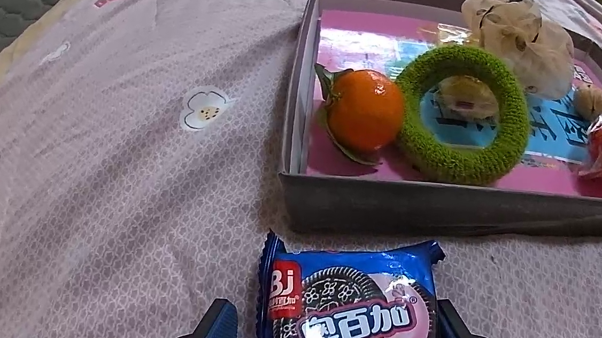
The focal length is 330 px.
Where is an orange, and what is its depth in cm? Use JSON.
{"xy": [365, 103], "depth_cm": 13.4}
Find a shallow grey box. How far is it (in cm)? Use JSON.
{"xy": [321, 204], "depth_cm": 12.5}
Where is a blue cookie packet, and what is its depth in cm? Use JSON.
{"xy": [347, 324], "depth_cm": 9.7}
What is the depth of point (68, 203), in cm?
12.3
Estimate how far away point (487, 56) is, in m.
0.139
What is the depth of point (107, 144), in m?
0.145
